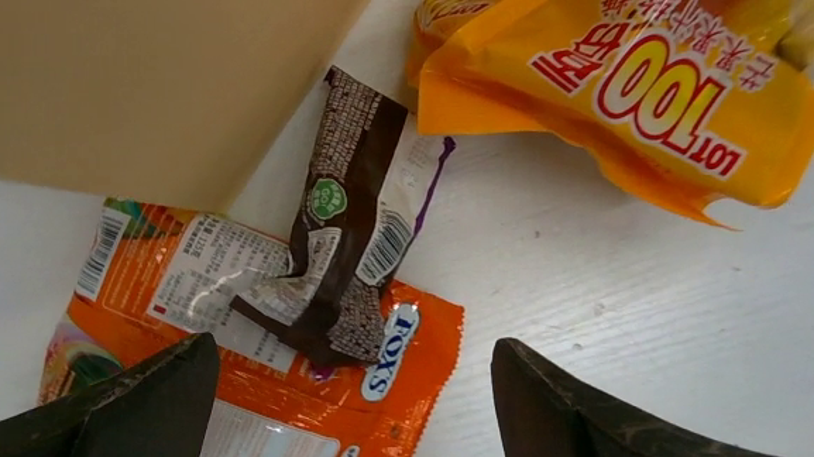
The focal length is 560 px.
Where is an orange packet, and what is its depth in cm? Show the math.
Pixel: (291, 450)
Edges: (73, 296), (414, 450)
Size in the image = sqrt((414 - 73)^2 + (450 - 296)^2) = 374 px
Actual size ≈ 15.5 cm
Distance = focal length * actual size / size in the image = 560 * 15.5 / 374 = 23.2 cm
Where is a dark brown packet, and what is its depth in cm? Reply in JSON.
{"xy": [356, 210], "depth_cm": 20.7}
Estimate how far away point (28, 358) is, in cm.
24.9
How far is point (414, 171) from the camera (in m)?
0.223
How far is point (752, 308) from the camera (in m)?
0.257
